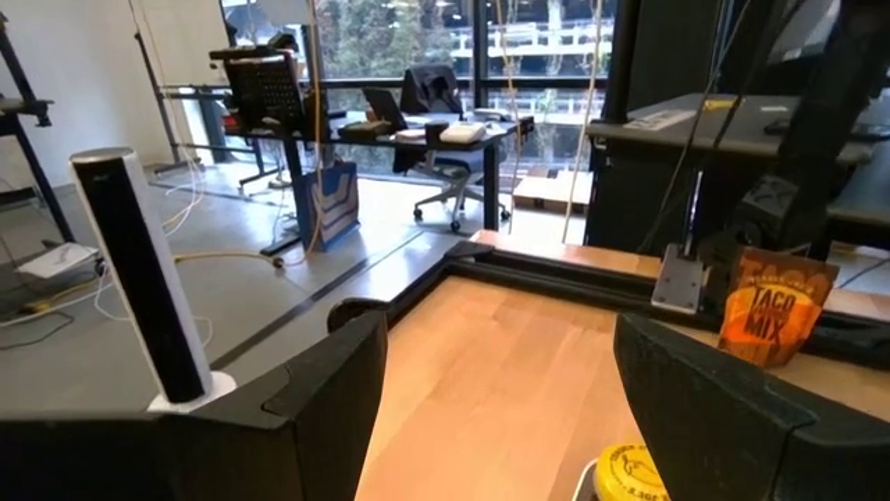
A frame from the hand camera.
With respect to the gripper tips, the lateral displacement of the yellow lid near (629, 480) is 8 cm to the right.
The z-distance from the camera to the yellow lid near (629, 480) is 23 cm.
The Euclidean distance from the gripper fingertips to the orange packet near (783, 283) is 44 cm.
